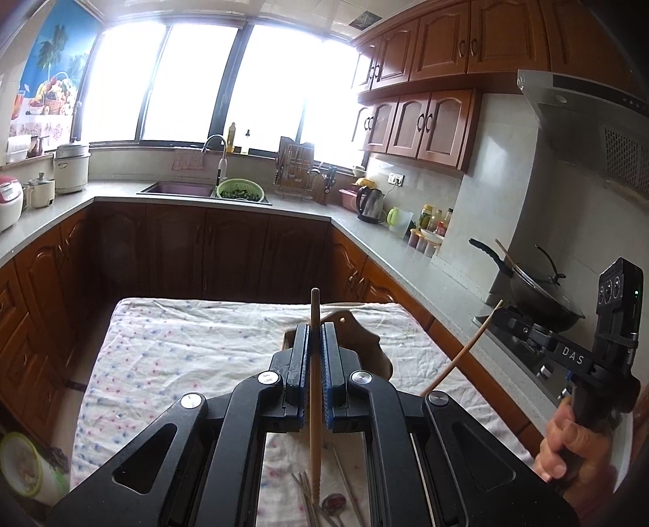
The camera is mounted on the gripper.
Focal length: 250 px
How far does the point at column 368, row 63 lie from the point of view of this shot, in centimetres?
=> 136cm
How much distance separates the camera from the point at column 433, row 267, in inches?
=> 41in
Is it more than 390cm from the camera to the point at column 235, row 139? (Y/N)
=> N
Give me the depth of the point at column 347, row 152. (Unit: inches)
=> 81in
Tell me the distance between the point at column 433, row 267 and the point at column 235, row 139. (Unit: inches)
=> 61in
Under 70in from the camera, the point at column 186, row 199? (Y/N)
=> Y
